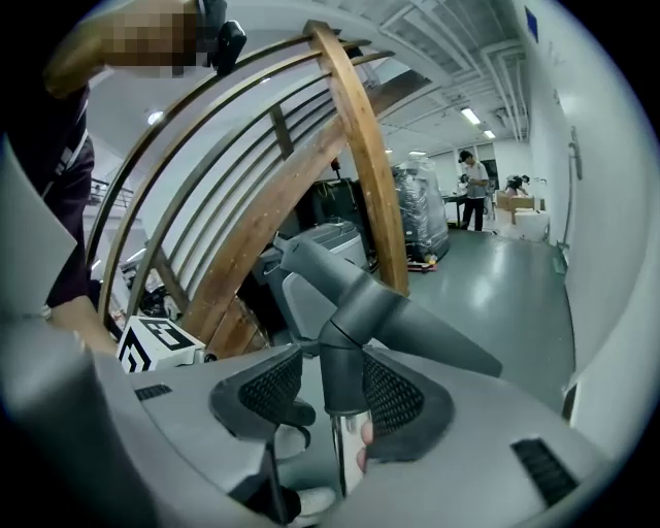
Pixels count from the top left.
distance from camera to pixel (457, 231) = 2.12 metres.
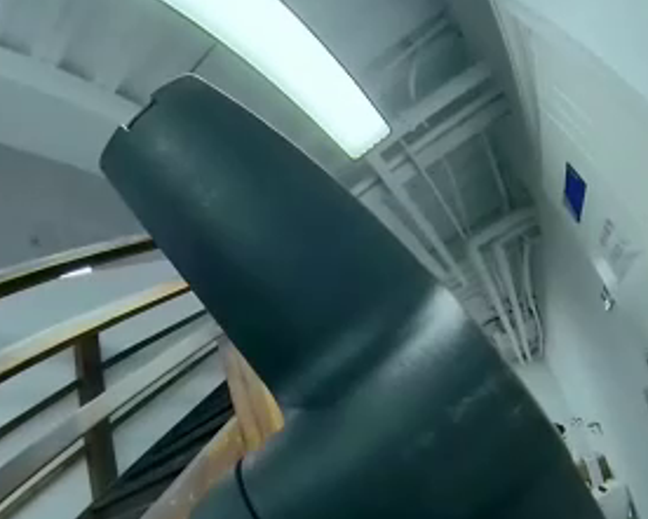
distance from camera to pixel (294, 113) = 1.69 metres.
